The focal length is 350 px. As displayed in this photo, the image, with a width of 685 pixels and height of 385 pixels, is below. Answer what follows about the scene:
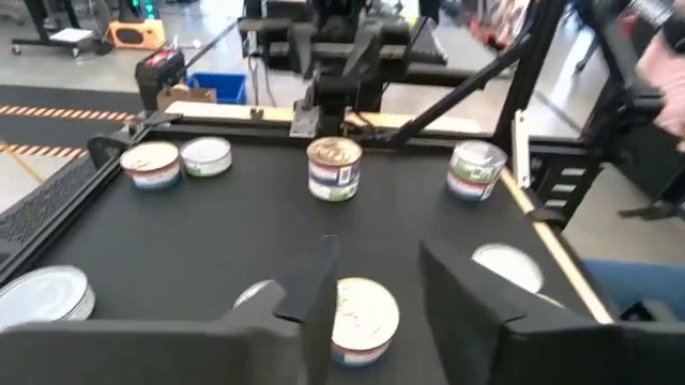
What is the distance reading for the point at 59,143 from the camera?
7.217ft

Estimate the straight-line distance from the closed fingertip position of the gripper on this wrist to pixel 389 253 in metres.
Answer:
0.392

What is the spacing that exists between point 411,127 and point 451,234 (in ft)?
0.881

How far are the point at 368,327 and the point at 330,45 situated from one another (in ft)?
1.164

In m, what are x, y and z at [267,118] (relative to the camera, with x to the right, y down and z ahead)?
(-0.180, -0.179, 0.795)

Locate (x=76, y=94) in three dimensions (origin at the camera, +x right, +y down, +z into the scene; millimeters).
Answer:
(-2200, -831, 2806)

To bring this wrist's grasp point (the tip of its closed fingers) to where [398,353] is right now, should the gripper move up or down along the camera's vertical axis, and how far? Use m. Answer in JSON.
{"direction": "down", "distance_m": 0.152}

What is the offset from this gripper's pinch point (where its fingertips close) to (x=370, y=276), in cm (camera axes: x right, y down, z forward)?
(2.3, 8.7, 34.9)

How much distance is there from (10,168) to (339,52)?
249.0cm

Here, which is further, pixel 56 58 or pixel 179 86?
pixel 56 58

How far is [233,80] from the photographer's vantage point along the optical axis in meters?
2.685

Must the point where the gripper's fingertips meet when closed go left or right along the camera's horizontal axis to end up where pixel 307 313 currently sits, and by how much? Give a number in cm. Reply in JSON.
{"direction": "left", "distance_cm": 1.7}

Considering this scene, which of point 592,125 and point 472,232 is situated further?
point 592,125

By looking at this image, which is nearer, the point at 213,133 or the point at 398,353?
the point at 398,353

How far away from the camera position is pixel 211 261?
1.505 feet

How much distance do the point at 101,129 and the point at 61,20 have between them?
101.63 inches

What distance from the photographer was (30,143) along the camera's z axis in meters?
2.176

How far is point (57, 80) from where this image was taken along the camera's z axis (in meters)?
2.996

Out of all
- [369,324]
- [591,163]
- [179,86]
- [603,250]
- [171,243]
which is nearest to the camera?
[369,324]

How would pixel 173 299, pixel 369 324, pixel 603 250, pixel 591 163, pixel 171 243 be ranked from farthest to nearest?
pixel 603 250 > pixel 591 163 > pixel 171 243 > pixel 173 299 > pixel 369 324

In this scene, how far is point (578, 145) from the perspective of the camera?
775 mm

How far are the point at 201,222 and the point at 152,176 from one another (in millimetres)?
124

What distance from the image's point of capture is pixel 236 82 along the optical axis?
2.685m

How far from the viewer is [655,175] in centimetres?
209.0

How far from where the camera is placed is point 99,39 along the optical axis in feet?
12.213

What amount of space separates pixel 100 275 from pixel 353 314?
322 millimetres

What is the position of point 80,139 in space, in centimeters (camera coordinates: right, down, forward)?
(-173.8, -37.2, 225.4)
